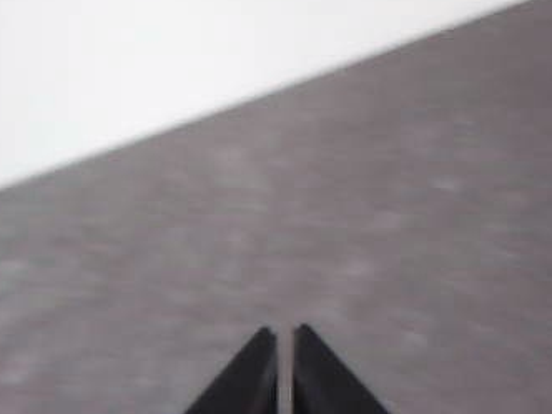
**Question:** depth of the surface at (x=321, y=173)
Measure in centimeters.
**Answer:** 57.4 centimeters.

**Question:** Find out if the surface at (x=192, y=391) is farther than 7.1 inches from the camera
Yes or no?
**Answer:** Yes.

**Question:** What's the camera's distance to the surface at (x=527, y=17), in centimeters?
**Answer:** 65.4 centimeters.

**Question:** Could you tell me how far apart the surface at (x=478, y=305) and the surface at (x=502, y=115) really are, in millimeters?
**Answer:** 197 millimeters.

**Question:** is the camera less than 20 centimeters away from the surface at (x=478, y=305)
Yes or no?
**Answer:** No.

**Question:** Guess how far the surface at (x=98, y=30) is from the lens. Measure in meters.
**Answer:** 0.765 meters.

